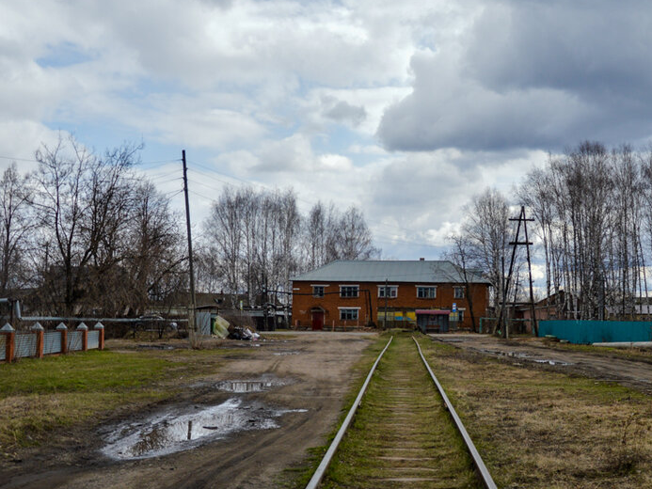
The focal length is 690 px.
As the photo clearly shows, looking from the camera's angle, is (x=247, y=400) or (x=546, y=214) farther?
(x=546, y=214)

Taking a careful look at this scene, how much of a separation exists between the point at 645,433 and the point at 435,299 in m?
63.2

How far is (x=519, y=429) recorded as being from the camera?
1018cm

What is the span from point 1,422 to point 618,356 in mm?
23975

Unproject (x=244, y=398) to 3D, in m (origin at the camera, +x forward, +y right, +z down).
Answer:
(15.10, -1.74, 3.33)

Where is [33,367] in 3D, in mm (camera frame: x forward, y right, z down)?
(20482, -8131, 3494)

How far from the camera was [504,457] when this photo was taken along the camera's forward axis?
26.7 ft

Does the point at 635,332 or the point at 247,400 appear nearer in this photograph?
the point at 247,400

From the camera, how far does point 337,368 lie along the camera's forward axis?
2252 centimetres

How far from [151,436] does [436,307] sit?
62575mm

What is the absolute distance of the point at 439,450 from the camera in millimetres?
8872

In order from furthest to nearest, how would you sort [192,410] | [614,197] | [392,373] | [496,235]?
[496,235] → [614,197] → [392,373] → [192,410]

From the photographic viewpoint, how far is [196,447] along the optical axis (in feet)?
31.7

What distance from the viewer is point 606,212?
50.2 meters

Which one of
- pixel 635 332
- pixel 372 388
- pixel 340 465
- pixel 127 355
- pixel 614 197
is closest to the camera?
pixel 340 465

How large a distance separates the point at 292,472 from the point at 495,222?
2419 inches

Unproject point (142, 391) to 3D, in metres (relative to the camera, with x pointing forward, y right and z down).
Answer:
(15.79, -4.01, 3.28)

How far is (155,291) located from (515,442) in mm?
39951

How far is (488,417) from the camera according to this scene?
1145cm

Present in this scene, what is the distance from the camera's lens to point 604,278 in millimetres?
50226

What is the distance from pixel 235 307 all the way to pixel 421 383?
48120 millimetres

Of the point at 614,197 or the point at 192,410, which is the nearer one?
the point at 192,410

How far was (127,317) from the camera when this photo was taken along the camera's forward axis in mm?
42086
